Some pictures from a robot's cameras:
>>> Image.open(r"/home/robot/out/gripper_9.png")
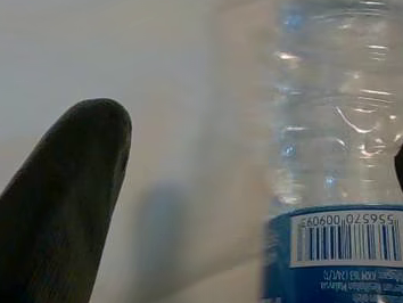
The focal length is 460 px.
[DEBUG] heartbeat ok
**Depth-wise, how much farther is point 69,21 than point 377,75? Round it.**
0.03 metres

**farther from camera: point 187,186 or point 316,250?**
point 187,186

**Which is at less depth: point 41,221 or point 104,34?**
point 41,221

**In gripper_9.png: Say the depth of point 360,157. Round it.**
0.13 metres

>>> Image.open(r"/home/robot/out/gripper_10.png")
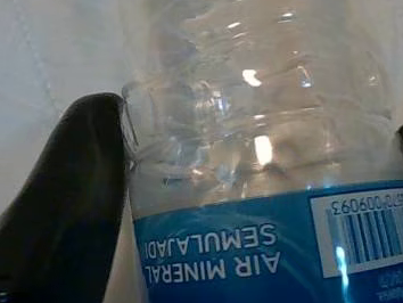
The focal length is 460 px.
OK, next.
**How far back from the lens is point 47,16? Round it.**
0.13 metres

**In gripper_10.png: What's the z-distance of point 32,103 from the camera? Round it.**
0.12 metres

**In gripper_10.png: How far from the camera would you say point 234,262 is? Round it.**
0.07 metres

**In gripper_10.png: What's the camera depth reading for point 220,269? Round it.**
0.07 metres

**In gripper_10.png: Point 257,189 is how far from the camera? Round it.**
0.08 metres

